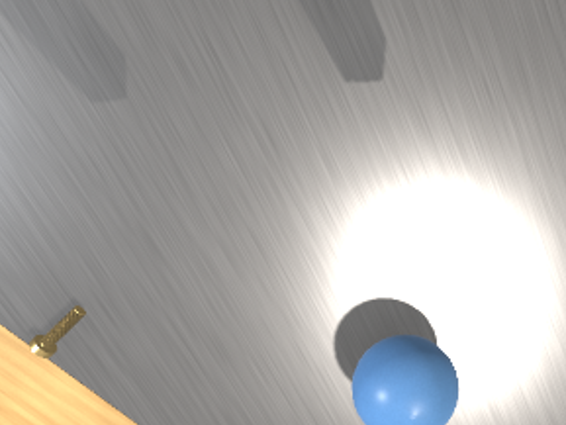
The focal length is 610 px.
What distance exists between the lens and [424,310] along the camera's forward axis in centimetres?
24.7

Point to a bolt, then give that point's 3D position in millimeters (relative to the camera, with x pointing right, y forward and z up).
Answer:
[55,333], at (-85, 250, -48)

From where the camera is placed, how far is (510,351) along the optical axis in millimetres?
249

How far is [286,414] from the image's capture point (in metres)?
0.262

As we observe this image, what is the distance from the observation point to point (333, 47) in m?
0.227

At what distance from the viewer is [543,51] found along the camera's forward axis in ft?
0.727

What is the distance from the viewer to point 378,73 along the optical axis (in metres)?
0.228

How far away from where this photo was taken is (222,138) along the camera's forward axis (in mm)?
236

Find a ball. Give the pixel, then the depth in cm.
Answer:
[406, 388], 21.2 cm

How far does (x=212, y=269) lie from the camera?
9.77 inches
